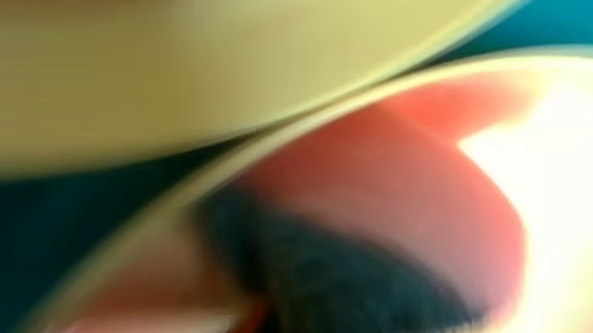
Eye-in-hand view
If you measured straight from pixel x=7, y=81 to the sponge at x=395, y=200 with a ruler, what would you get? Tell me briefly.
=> It's about 69 mm.
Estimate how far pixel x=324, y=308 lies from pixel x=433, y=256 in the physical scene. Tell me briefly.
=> Somewhere around 36 mm.
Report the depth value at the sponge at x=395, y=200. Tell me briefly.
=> Around 106 mm.
